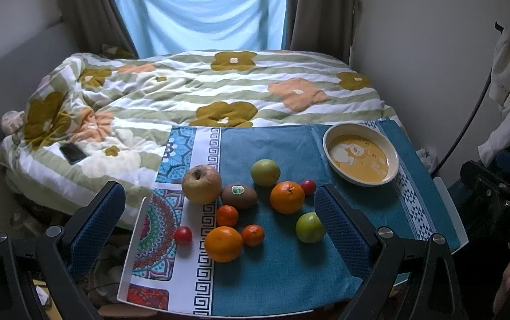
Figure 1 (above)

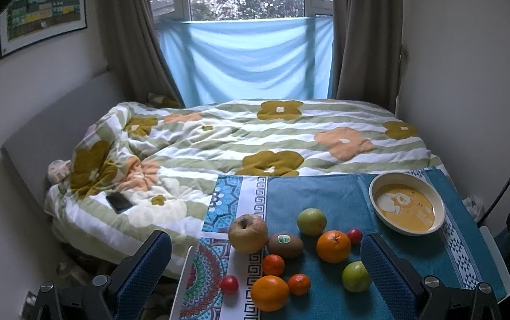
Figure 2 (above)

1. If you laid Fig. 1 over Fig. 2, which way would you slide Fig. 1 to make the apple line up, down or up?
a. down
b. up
a. down
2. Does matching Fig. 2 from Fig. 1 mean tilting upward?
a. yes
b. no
a. yes
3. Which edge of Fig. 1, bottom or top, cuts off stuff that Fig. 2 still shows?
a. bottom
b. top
b. top
